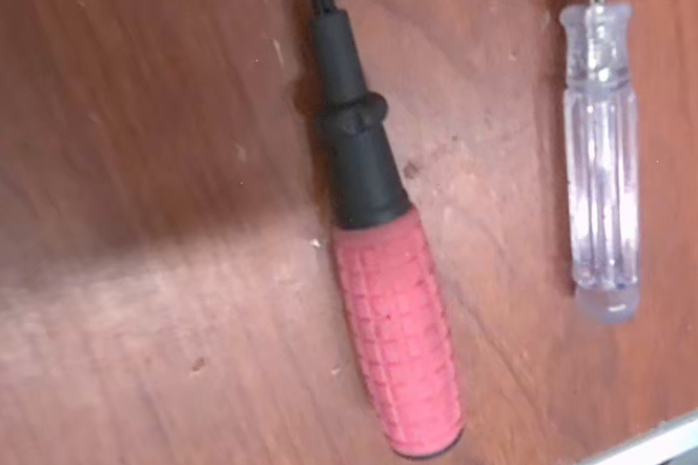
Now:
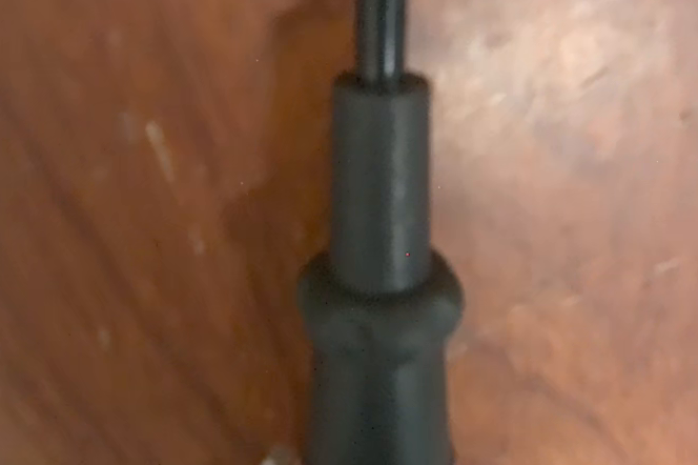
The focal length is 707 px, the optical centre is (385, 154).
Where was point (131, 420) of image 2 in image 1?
[248, 208]
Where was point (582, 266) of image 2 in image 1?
[472, 129]
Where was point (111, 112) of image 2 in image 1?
[259, 36]
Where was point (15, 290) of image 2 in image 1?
[204, 125]
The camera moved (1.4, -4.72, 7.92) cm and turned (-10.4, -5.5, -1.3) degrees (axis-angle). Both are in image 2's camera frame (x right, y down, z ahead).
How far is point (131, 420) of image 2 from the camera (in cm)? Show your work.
Match in image 1: (248, 208)
Lens distortion: small, but non-square pixels can throw off triangulation
Depth ≈ 8.2 cm
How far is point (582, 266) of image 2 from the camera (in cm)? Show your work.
Match in image 1: (472, 129)
Lens distortion: small, but non-square pixels can throw off triangulation
Depth ≈ 8.3 cm
